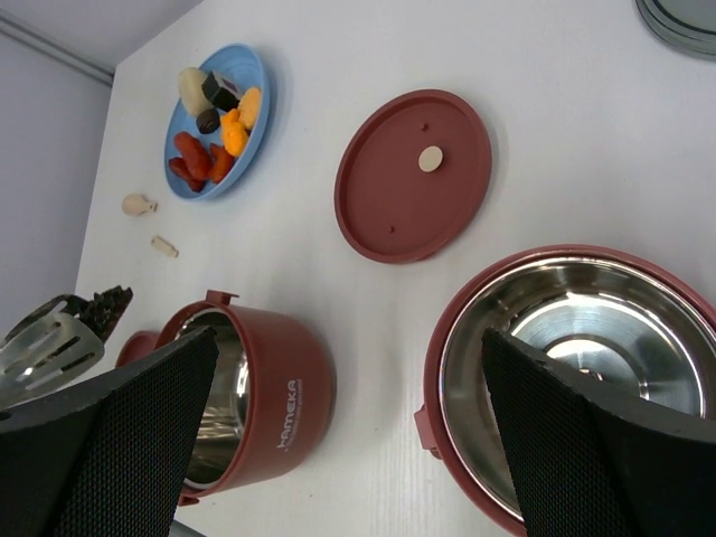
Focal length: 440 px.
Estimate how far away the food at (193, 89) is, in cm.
53.2
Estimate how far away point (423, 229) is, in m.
0.34
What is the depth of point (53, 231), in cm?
79.3
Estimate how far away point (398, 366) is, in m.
0.34
